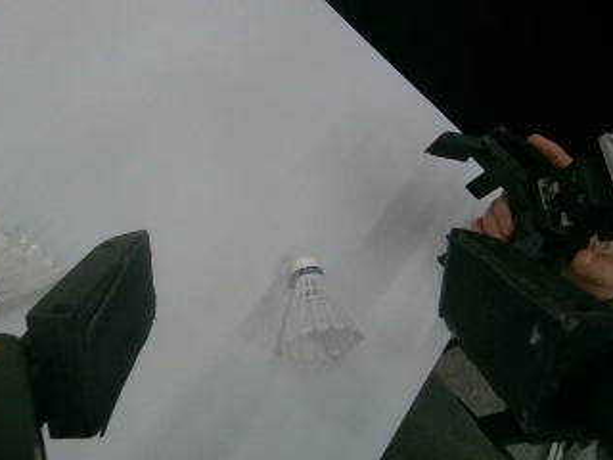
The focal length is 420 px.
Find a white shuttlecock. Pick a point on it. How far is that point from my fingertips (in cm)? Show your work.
Where the fingertips would meet: at (292, 257), depth ≈ 11.4 cm
White shuttlecock: at (317, 322), depth ≈ 29.1 cm
Forward = object depth - fingertip depth = 29.1 - 11.4 = 17.7 cm
Right of the fingertips ≈ 3.2 cm
Down from the fingertips ≈ 5.7 cm
Total distance = sqrt(forward^2 + right^2 + down^2) = sqrt(17.7^2 + 3.2^2 + 5.7^2) = 18.9 cm
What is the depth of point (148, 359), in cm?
29.4
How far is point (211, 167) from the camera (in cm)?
36.8
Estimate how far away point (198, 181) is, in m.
0.359
